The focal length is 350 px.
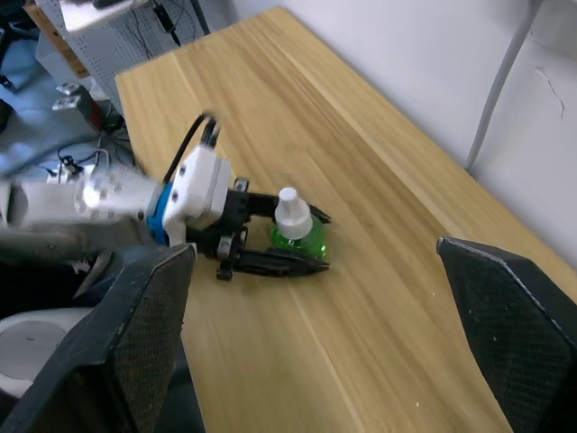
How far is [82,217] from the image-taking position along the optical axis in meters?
0.271

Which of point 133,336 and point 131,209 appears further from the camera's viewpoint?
point 131,209

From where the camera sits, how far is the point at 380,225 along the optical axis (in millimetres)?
299

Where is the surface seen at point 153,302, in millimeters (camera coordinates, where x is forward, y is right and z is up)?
(72, -28, -18)

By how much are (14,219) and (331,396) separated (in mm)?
271

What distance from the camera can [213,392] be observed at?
249mm

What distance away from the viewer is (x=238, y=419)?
0.238 meters

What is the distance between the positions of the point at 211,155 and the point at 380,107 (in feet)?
0.705

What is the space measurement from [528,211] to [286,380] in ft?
0.821

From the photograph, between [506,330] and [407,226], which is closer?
[506,330]

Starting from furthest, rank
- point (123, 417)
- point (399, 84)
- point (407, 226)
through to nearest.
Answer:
1. point (399, 84)
2. point (407, 226)
3. point (123, 417)

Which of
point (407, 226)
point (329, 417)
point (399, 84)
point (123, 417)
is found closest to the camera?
point (123, 417)

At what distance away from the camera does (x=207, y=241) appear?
0.269 metres

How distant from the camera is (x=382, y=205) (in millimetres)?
309

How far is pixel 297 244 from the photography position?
0.956 ft

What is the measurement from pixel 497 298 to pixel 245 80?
1.429ft

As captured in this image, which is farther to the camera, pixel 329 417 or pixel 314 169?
pixel 314 169

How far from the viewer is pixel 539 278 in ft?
0.231

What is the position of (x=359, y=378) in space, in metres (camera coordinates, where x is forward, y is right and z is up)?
(0.239, 0.048, -0.110)

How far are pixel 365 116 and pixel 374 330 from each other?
22.4 centimetres

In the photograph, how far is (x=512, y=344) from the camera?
0.227 feet

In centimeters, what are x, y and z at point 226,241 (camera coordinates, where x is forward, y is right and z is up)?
(26.7, -4.7, -1.8)

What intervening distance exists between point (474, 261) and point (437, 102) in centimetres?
31.4
